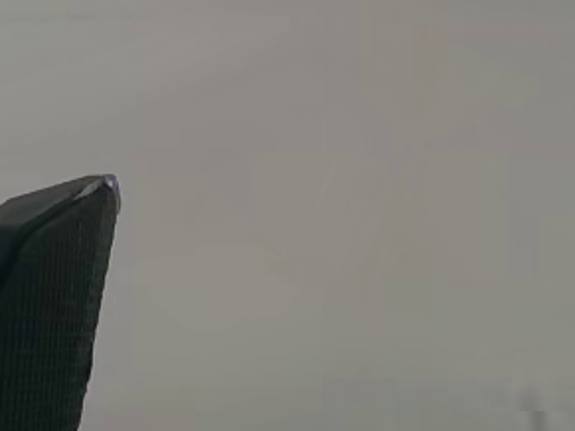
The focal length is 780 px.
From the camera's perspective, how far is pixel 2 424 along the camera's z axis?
0.071m

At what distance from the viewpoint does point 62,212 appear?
8.6cm

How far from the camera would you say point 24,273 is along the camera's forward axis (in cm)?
7.5

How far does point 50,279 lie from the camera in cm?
8.1

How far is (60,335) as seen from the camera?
0.274 ft

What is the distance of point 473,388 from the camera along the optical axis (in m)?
0.174

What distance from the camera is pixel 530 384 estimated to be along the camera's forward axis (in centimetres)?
17.4

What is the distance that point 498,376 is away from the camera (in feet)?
0.576
